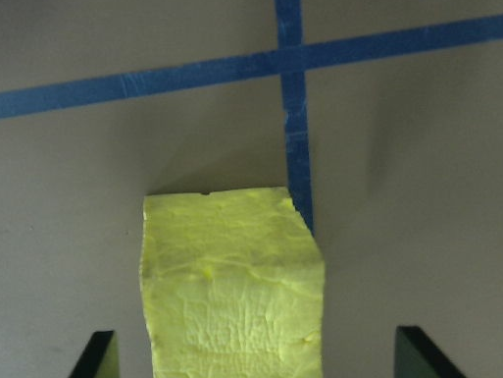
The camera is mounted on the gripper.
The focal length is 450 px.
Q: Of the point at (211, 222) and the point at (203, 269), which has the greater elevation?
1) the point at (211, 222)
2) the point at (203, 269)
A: 2)
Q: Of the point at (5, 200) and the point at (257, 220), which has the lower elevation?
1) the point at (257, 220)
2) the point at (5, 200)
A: 2)
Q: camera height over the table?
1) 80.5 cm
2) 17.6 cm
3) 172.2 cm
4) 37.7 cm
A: 2)
